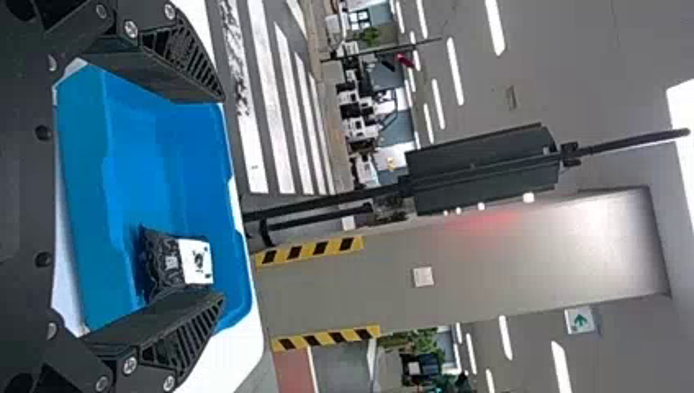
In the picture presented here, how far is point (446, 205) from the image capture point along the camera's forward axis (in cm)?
182.0

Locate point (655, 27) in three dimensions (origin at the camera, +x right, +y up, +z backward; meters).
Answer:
(1.749, 0.970, -2.041)

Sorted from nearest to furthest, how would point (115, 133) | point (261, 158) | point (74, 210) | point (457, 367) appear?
point (74, 210) → point (115, 133) → point (261, 158) → point (457, 367)

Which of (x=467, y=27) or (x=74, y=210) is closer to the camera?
(x=74, y=210)

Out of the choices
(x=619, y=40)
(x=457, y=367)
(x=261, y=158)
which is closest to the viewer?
(x=619, y=40)

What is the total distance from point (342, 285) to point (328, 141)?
4851mm

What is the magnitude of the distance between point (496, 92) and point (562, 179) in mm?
1925

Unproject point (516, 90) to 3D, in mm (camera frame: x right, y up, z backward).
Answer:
(1941, 1233, -4191)

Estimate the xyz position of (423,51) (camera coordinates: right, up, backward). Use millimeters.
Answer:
(1505, 3059, -7561)

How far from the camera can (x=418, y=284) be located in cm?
245.1

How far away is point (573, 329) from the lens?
319.9 centimetres

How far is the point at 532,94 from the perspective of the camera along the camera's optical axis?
148.62 inches

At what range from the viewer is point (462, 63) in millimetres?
6353

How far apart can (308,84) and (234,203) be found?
567.8cm

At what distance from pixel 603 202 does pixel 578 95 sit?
1.08 meters

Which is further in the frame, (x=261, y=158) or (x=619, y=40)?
(x=261, y=158)

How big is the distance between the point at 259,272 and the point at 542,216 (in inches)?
78.71

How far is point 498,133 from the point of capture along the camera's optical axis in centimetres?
180.9

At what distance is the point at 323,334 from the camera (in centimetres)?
251.4

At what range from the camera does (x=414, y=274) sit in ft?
8.05

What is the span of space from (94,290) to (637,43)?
293.4 centimetres

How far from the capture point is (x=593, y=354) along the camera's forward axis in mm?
3365

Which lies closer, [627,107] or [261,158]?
[627,107]
